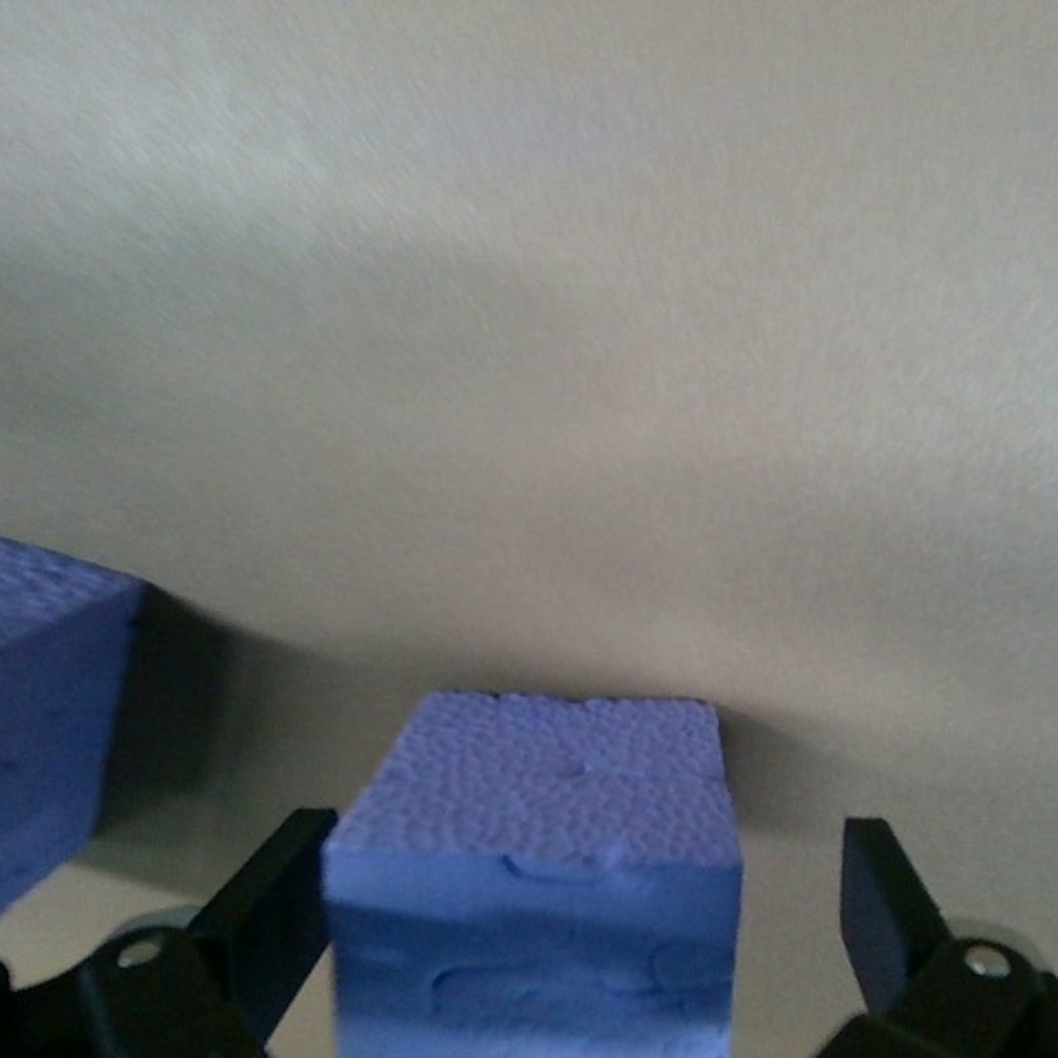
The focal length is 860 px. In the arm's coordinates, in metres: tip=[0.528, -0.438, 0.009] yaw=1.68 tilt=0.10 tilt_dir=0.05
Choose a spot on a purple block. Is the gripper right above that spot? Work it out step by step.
Purple block: pixel (534, 884)
Going straight down, the gripper lands at: (592, 861)
Offset right in the image ~ -0.003 m
Offset up in the image ~ 0.026 m (as if seen from straight overhead; perspective puts the point's pixel below the landing spot)
Image right, in the arm's axes = (cos(yaw), sin(yaw)) = (cos(1.68), sin(1.68)) = (-0.109, 0.994)
Image up, in the arm's axes = (-sin(yaw), cos(yaw)) = (-0.994, -0.109)
Move = offset right * image right + offset up * image up = -0.003 * (-0.109, 0.994) + 0.026 * (-0.994, -0.109) = (-0.026, -0.006) m
Goal = tip + move = (0.528, -0.438) + (-0.026, -0.006) = (0.502, -0.444) m
Distance to move = sqrt((-0.026)**2 + (-0.006)**2) = 0.027 m
Lined up (within 0.02 m)? 0.027 >= 0.02, so no
